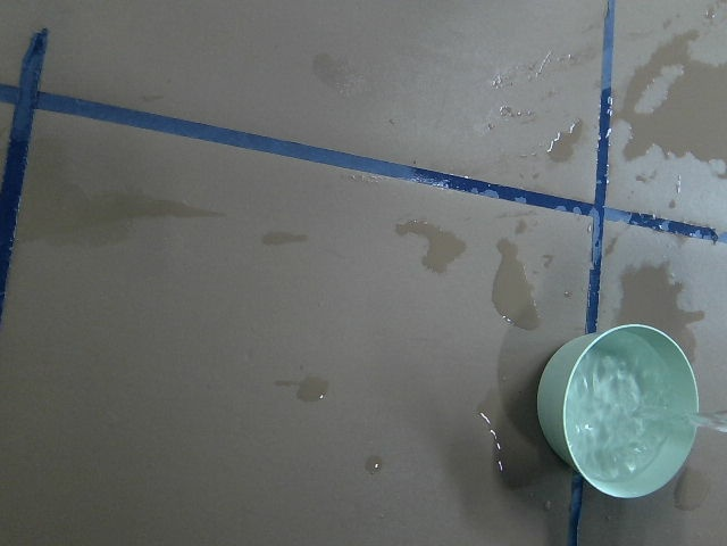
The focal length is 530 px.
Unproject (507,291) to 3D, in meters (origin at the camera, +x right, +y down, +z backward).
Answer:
(0.105, 0.011, -0.387)

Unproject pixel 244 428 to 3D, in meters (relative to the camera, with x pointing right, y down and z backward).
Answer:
(-0.073, 0.093, -0.324)

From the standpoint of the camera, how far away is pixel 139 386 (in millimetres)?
306

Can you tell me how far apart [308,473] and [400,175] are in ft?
0.67

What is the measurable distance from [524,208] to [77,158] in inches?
11.73

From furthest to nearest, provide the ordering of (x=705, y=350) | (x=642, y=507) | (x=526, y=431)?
(x=705, y=350) → (x=642, y=507) → (x=526, y=431)

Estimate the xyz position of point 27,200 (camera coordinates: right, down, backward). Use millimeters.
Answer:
(-186, -42, -291)

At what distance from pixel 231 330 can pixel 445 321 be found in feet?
0.48

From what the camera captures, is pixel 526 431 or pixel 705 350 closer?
pixel 526 431

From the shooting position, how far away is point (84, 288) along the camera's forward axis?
0.980 feet

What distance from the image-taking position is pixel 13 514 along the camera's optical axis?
11.14 inches

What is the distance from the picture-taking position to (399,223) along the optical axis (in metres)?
0.36

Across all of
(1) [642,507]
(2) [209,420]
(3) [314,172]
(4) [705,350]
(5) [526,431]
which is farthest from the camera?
(4) [705,350]

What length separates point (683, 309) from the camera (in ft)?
1.45

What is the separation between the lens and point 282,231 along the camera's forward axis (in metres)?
0.34

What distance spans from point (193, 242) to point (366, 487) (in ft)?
0.63

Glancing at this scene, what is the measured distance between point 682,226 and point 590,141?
0.371 ft

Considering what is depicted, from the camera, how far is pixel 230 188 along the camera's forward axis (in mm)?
326

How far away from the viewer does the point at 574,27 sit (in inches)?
16.36

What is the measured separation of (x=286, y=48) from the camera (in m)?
0.34

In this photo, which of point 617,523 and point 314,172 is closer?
point 314,172

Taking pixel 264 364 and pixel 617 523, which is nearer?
pixel 264 364

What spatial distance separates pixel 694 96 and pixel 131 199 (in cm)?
46.0
